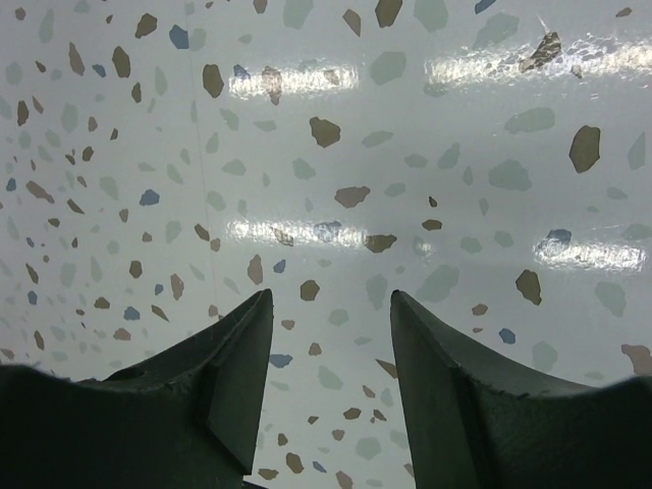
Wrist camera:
**Question:** Which is closer to where the photo was taken from, the spot at x=47, y=69 or the spot at x=560, y=245?
**Answer:** The spot at x=560, y=245 sits closer.

**Question:** depth of the spot at x=139, y=153
A rough figure will do.
**Answer:** Looks like 27 centimeters.

**Question:** How much extra distance from the camera does the spot at x=51, y=106 have compared with the spot at x=512, y=290? A rough figure will do.
**Answer:** 8 centimeters behind.

**Question:** Between the spot at x=378, y=71 and the spot at x=130, y=291, what's closest to the camera?
**Answer:** The spot at x=378, y=71 sits closer.

